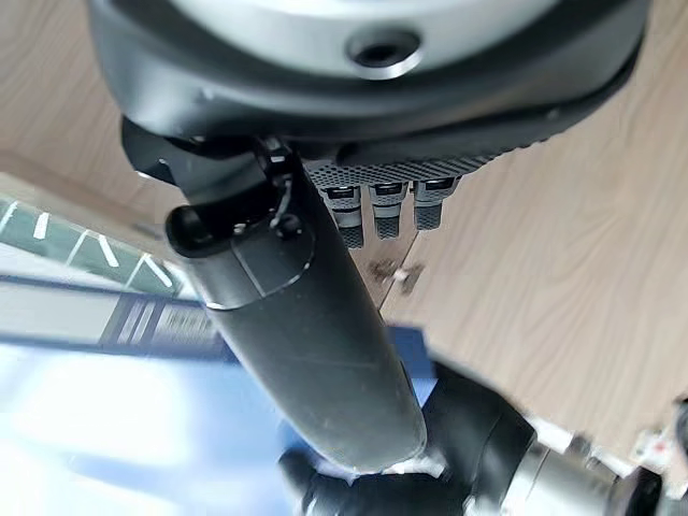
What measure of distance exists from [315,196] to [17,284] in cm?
17.5

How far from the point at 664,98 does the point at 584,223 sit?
0.21m

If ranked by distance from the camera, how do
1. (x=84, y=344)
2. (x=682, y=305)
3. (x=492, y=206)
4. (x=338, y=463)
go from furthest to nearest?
(x=492, y=206), (x=682, y=305), (x=84, y=344), (x=338, y=463)

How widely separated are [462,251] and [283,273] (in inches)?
19.71

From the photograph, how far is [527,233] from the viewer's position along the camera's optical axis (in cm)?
48.3

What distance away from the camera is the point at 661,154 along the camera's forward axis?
0.44 m

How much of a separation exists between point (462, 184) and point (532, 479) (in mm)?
459

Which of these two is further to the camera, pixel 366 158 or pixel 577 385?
pixel 577 385

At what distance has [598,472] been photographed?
17.5 centimetres

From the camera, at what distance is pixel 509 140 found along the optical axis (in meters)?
0.06

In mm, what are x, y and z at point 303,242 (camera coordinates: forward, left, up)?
(60, 7, 5)

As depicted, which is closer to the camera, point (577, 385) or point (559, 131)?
point (559, 131)

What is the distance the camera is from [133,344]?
145 mm

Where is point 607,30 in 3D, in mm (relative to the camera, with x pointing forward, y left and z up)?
(42, -35, 31)

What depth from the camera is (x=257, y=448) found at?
0.615 ft

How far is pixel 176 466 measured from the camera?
0.19m

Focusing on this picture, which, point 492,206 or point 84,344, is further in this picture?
point 492,206

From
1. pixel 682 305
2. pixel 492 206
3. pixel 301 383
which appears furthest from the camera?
pixel 492 206

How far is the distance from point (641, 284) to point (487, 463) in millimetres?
386

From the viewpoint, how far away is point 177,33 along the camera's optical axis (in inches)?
1.50

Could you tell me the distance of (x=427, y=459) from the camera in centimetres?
20.2

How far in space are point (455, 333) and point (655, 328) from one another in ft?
0.77

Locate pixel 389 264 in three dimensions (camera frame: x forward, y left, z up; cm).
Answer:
(56.9, -8.3, 0.4)
